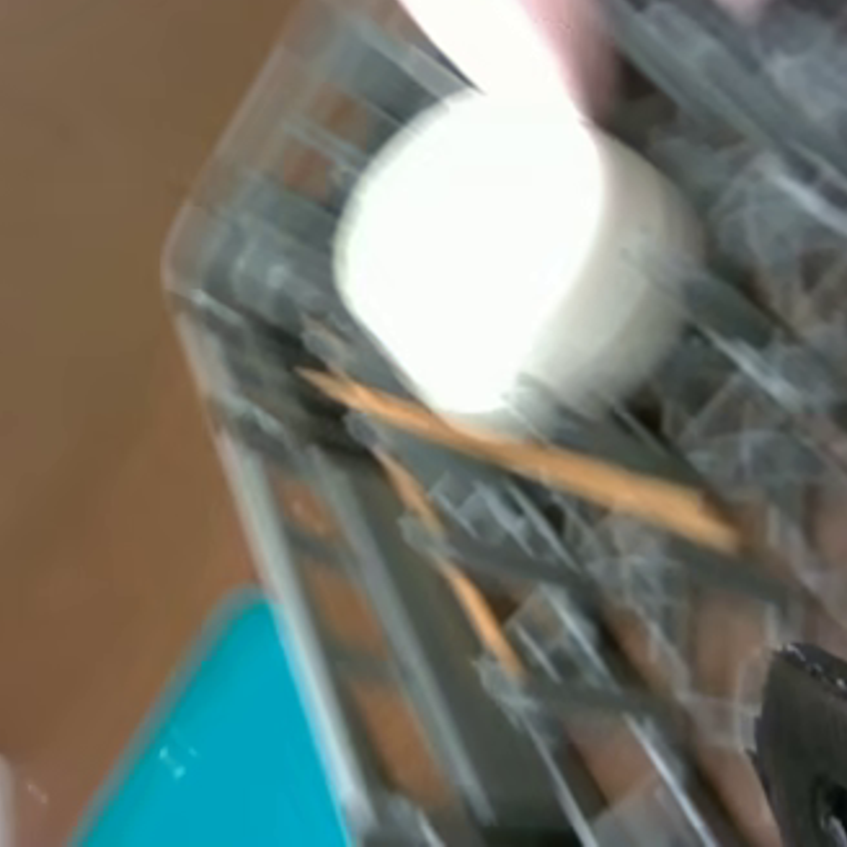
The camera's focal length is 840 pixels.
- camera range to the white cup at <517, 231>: 10.2 inches
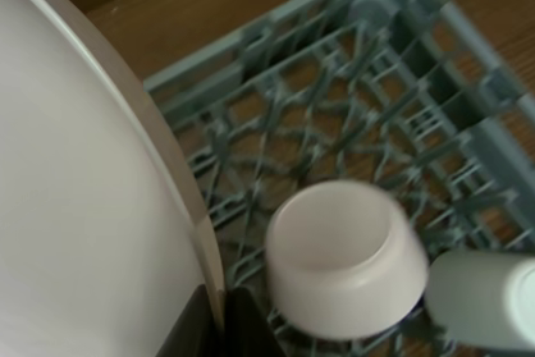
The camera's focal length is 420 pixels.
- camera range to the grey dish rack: 16.0 inches
